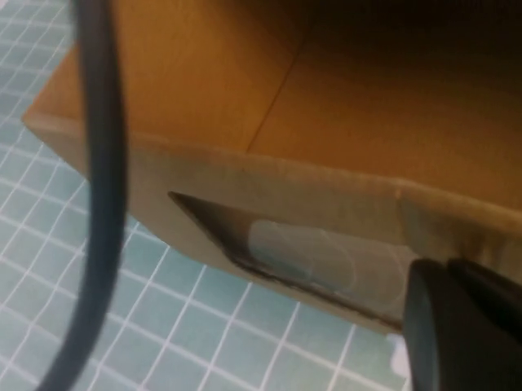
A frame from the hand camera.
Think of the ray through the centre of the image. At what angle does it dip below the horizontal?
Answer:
53 deg
